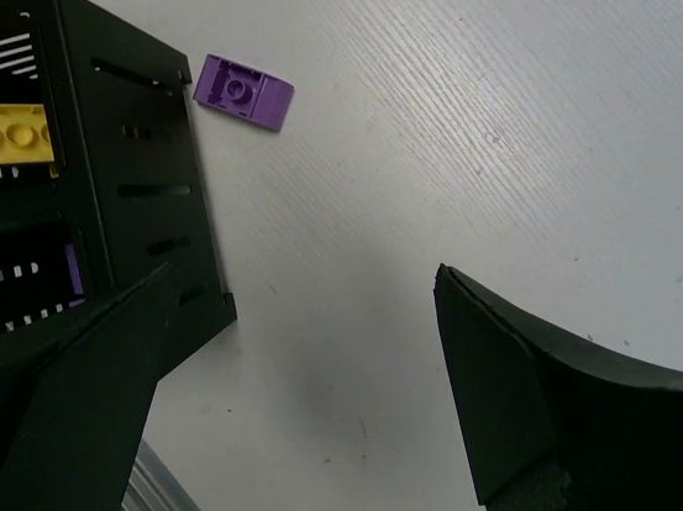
- From which side should air be blown at the black container at (x=115, y=166) to move it toward the photo's middle, left or right?
- left
- The black container at (x=115, y=166) would linger in the frame longest under a pan in which direction, left or right?
- left
